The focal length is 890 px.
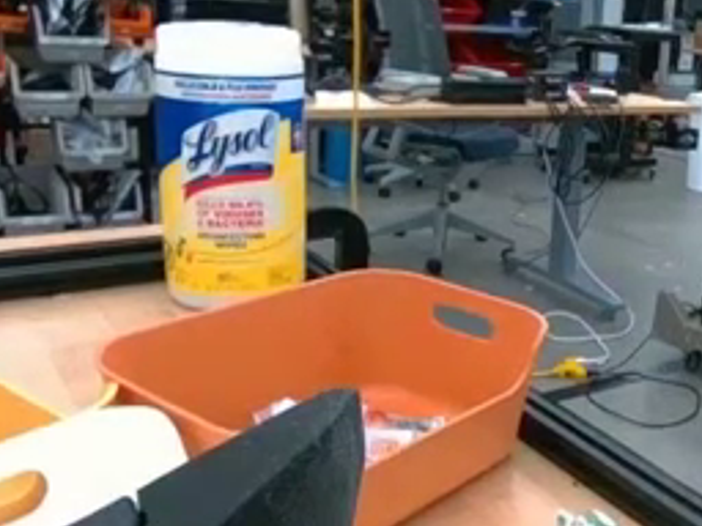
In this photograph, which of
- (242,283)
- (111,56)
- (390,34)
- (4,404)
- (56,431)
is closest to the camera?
(56,431)

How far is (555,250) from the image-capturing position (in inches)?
126.26

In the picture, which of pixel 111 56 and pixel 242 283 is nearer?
pixel 242 283

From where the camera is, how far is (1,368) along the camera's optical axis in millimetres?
651

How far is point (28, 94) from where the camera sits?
2102mm

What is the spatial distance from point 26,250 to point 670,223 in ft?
11.651

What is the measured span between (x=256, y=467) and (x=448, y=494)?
1.238 feet

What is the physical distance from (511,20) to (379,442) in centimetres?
366.2

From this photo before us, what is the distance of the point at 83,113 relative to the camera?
218.2cm

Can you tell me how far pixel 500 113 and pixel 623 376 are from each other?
2.840 ft

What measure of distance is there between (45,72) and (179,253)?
5.262ft

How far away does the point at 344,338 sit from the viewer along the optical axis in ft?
1.842

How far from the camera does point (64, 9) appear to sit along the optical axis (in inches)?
83.09

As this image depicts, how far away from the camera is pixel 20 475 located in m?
0.346

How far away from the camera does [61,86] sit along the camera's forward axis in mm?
2186

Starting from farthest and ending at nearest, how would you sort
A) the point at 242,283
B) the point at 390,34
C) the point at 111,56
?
the point at 390,34, the point at 111,56, the point at 242,283

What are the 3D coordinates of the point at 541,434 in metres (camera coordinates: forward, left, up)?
(0.480, -0.106, -0.095)

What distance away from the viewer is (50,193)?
7.234ft

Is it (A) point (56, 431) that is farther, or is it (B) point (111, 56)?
(B) point (111, 56)

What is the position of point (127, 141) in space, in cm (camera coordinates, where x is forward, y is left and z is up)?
(224.1, 50.6, 28.7)

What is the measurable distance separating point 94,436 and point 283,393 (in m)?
0.186

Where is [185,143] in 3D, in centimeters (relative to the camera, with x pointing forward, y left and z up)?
(67.7, 11.4, 8.6)
